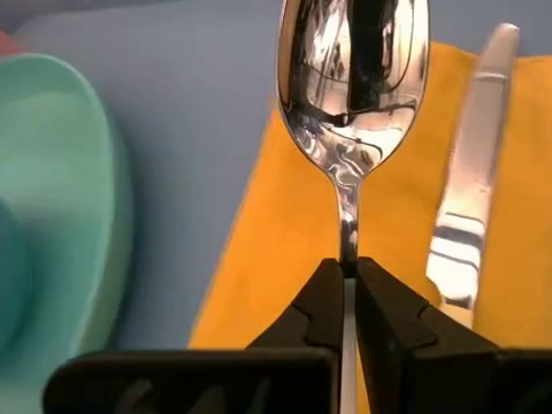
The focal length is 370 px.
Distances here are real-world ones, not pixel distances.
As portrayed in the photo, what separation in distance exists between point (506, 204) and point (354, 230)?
0.057 meters

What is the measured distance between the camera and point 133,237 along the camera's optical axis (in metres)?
0.200

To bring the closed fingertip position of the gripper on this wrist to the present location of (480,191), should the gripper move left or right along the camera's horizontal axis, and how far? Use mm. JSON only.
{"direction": "right", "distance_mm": 49}

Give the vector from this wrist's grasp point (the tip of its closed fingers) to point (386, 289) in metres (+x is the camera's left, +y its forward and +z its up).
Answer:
(-0.005, -0.027, 0.001)

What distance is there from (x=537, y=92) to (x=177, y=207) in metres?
0.162

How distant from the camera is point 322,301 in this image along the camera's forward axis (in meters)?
0.074

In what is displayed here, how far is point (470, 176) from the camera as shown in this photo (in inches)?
4.83

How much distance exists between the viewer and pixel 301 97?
0.103m

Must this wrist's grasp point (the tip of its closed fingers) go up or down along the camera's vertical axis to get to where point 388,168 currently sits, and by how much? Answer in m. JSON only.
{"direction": "up", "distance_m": 0.034}

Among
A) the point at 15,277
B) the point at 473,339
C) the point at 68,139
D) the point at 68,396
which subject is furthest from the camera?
the point at 68,139

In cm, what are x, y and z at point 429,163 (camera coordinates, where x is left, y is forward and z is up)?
(-5.7, 13.4, 1.6)

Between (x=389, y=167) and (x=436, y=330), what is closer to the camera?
(x=436, y=330)

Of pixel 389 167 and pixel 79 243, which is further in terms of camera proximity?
pixel 79 243

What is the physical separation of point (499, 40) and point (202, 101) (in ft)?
0.474

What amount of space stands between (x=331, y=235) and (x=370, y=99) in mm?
61

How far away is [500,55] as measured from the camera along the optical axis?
0.131 metres

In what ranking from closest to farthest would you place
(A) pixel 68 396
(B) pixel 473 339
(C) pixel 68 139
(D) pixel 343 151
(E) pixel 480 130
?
(A) pixel 68 396
(B) pixel 473 339
(D) pixel 343 151
(E) pixel 480 130
(C) pixel 68 139

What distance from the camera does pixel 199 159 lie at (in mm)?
196

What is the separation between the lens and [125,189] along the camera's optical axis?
181 millimetres

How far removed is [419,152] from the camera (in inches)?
5.35

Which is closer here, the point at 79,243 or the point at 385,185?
the point at 385,185

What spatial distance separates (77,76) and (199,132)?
0.230 feet

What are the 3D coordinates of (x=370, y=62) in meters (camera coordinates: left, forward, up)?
(-0.026, 0.099, 0.039)

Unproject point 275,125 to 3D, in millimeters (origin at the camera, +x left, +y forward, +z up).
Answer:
(0, 170, 37)

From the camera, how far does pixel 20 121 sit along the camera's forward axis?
0.847 ft

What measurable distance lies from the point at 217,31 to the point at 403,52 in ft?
0.490

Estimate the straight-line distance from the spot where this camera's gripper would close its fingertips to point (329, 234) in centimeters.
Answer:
4.0
